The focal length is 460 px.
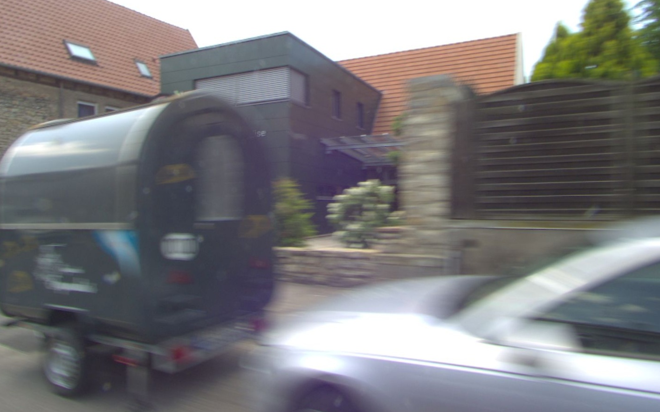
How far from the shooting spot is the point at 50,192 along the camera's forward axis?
148 inches

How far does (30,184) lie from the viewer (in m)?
3.94

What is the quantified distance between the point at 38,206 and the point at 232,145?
1.65m

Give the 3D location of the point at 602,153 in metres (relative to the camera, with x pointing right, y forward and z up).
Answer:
(3.43, 5.67, 0.64)

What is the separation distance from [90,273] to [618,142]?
5.89 m

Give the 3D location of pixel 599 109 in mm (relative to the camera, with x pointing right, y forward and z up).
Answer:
(3395, 5690, 1173)

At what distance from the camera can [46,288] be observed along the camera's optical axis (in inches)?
155

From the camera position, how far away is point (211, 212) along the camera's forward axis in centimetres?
379

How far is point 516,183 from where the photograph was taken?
6.15 metres

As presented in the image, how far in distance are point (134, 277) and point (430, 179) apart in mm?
4513

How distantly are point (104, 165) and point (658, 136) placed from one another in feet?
19.7

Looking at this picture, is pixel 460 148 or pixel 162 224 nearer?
pixel 162 224

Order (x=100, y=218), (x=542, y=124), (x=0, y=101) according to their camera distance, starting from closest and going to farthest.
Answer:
(x=100, y=218)
(x=542, y=124)
(x=0, y=101)

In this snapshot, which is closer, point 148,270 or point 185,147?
point 148,270

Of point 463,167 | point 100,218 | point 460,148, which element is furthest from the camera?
point 460,148

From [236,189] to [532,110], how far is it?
4.19 m

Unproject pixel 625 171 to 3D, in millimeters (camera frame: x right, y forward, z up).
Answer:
(3653, 5567, 410)

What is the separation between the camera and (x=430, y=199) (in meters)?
6.59

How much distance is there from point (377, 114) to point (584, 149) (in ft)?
64.3

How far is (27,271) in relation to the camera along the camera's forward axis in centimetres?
400

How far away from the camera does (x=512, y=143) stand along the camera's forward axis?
6147 mm

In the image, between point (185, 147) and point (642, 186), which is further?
point (642, 186)

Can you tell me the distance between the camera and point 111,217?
11.0 feet
